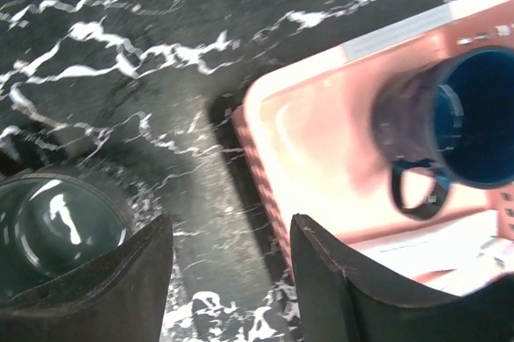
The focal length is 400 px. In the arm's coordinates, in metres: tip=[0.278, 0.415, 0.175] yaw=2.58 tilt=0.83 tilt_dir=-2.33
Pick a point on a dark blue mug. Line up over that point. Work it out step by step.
Dark blue mug: pixel (460, 119)
Going straight down, the gripper lands at: (182, 181)
Error right in the image ≈ 0.222 m
Error up in the image ≈ 0.047 m
Image right, in the arm's axes = (cos(yaw), sin(yaw)) = (cos(2.58), sin(2.58)) = (-0.846, 0.533)
Image up, in the arm's axes = (-sin(yaw), cos(yaw)) = (-0.533, -0.846)
Move = error right · image right + error up · image up = 0.222 · (-0.846, 0.533) + 0.047 · (-0.533, -0.846) = (-0.213, 0.079) m
New position = tip + move = (0.278, 0.415) + (-0.213, 0.079) = (0.065, 0.494) m
Length of the move = √((-0.213)² + 0.079²) = 0.227 m
Lined up before the move (within 0.02 m)? 0.227 ≥ 0.02, so no
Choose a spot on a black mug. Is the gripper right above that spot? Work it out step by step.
Black mug: pixel (44, 219)
Going straight down, the gripper lands at: (182, 181)
Error right in the image ≈ -0.097 m
Error up in the image ≈ -0.024 m
Image right, in the arm's axes = (cos(yaw), sin(yaw)) = (cos(2.58), sin(2.58)) = (-0.846, 0.533)
Image up, in the arm's axes = (-sin(yaw), cos(yaw)) = (-0.533, -0.846)
Move = error right · image right + error up · image up = -0.097 · (-0.846, 0.533) + (-0.024) · (-0.533, -0.846) = (0.095, -0.031) m
New position = tip + move = (0.278, 0.415) + (0.095, -0.031) = (0.373, 0.384) m
Length of the move = √(0.095² + (-0.031)²) = 0.100 m
Lined up (within 0.02 m)? 0.100 ≥ 0.02, so no
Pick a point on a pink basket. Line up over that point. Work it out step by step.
Pink basket: pixel (318, 165)
Going straight down, the gripper lands at: (182, 181)
Error right in the image ≈ 0.107 m
Error up in the image ≈ 0.010 m
Image right, in the arm's axes = (cos(yaw), sin(yaw)) = (cos(2.58), sin(2.58)) = (-0.846, 0.533)
Image up, in the arm's axes = (-sin(yaw), cos(yaw)) = (-0.533, -0.846)
Move = error right · image right + error up · image up = 0.107 · (-0.846, 0.533) + 0.010 · (-0.533, -0.846) = (-0.096, 0.049) m
New position = tip + move = (0.278, 0.415) + (-0.096, 0.049) = (0.182, 0.464) m
Length of the move = √((-0.096)² + 0.049²) = 0.108 m
Lined up before the move (within 0.02 m)? 0.108 ≥ 0.02, so no
